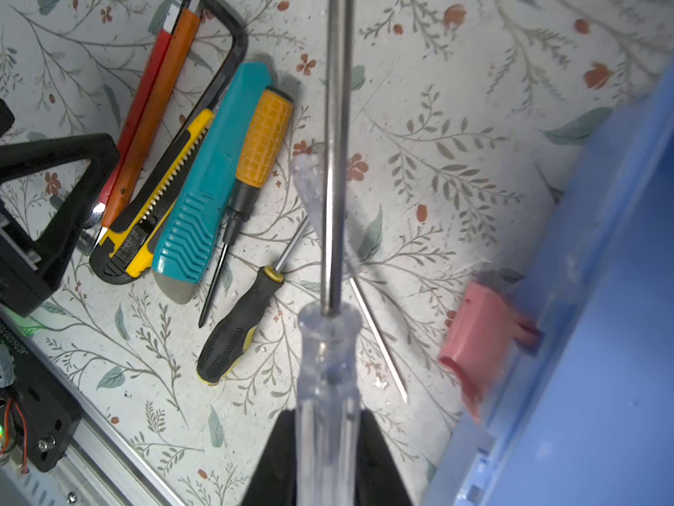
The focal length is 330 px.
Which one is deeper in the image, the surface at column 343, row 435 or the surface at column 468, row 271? The surface at column 468, row 271.
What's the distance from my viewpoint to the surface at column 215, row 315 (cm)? 23.7 centimeters.
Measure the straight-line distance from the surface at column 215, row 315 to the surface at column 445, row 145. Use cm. 18.7 centimeters.
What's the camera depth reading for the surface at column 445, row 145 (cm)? 18.7 centimeters.
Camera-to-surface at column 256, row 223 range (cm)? 22.3 centimeters.
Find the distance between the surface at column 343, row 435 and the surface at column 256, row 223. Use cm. 16.8 centimeters.
